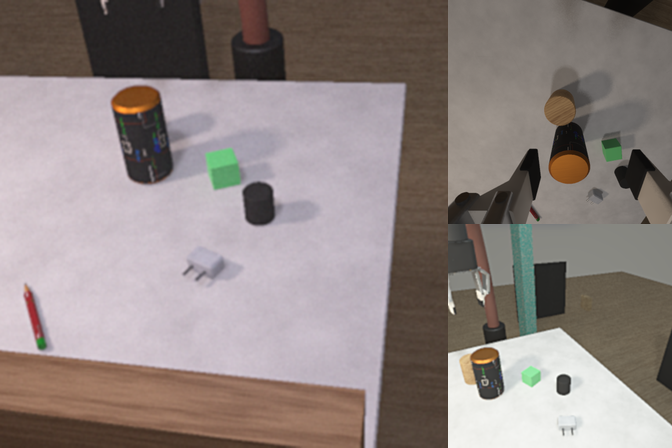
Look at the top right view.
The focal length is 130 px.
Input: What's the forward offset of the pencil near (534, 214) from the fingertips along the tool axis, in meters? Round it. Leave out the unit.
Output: 0.18
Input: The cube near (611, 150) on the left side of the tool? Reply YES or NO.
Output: NO.
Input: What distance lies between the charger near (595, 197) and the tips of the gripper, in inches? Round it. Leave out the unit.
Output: 13
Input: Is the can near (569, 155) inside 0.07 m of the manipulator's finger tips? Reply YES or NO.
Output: NO.
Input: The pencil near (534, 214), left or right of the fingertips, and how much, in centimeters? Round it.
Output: 13 to the left
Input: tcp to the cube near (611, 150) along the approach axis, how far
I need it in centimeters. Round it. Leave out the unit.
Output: 17
